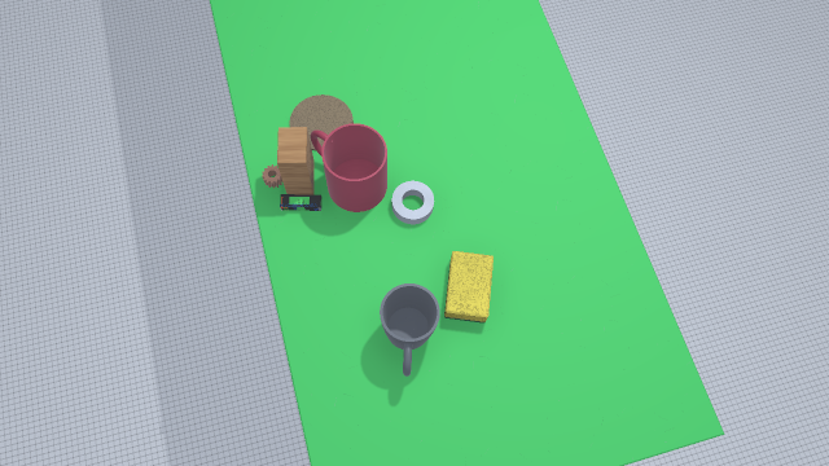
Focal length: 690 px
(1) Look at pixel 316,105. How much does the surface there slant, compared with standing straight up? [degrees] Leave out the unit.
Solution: 90
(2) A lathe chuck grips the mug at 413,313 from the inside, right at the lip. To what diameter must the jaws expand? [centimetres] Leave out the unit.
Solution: 6.8
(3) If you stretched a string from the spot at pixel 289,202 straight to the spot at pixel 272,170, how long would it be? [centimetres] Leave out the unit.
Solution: 5.7
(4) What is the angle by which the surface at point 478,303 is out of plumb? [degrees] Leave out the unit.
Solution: 90
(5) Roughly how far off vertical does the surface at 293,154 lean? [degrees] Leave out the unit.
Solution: 90
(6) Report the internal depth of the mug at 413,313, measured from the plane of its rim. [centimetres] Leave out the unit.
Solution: 7.7
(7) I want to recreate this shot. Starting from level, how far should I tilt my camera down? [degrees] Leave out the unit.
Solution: 68
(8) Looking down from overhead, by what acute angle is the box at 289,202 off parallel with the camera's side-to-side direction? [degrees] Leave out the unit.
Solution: 1
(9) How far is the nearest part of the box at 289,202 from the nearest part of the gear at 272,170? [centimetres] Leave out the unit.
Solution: 1.9
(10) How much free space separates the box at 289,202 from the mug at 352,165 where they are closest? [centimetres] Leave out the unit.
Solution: 1.2
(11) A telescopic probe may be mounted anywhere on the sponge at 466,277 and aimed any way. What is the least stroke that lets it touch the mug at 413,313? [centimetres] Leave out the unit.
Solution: 1.8
